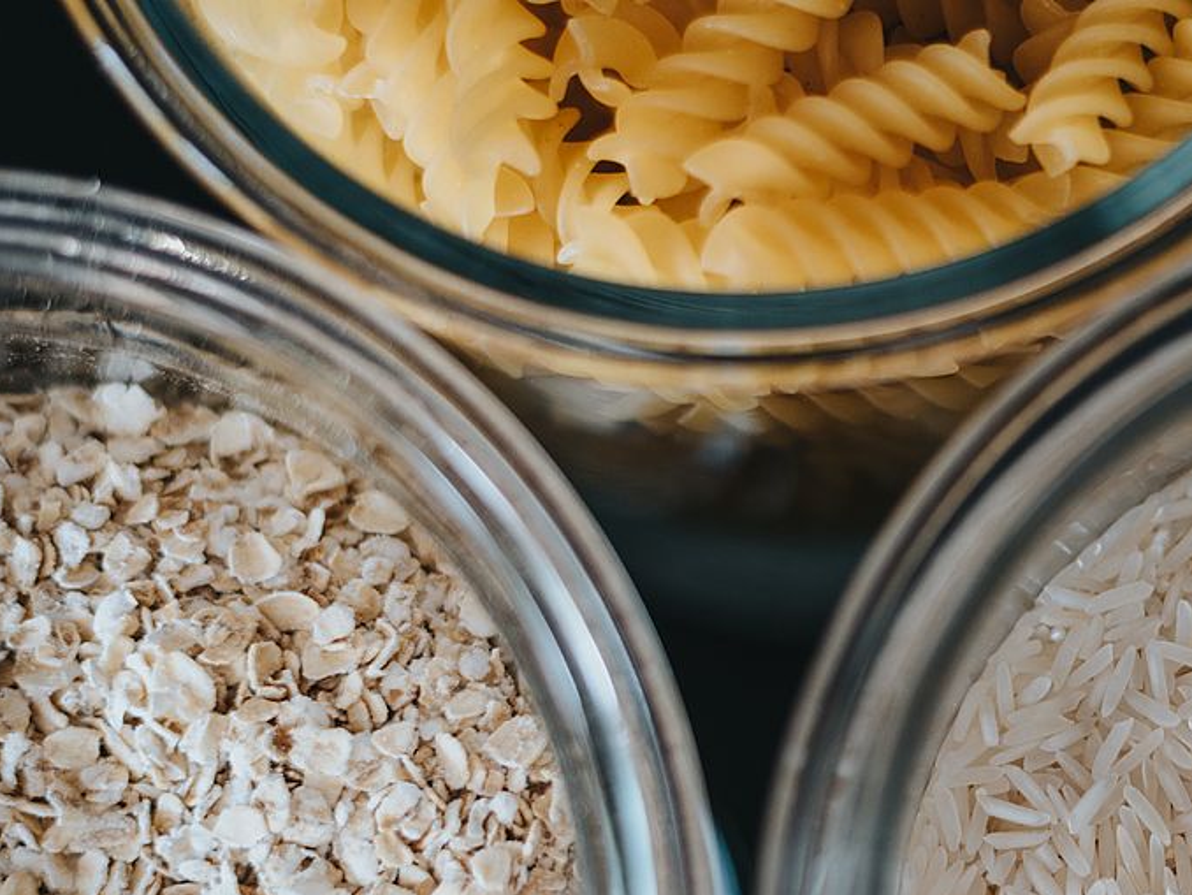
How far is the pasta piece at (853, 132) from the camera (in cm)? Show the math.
Opposite edges: (706, 202), (1005, 79)
True span ≈ 2.9 cm
Span in pixels = sqrt((1005 - 706)^2 + (202 - 79)^2) = 323 px
Focal length ≈ 3000 px
Depth = focal length * true span / span in pixels = 3000 * 2.9 / 323 = 26.9 cm
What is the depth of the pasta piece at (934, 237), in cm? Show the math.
Opposite edges: (706, 235), (1098, 195)
True span ≈ 3.5 cm
Span in pixels = sqrt((1098 - 706)^2 + (235 - 195)^2) = 394 px
Depth = focal length * true span / span in pixels = 3000 * 3.5 / 394 = 26.6 cm
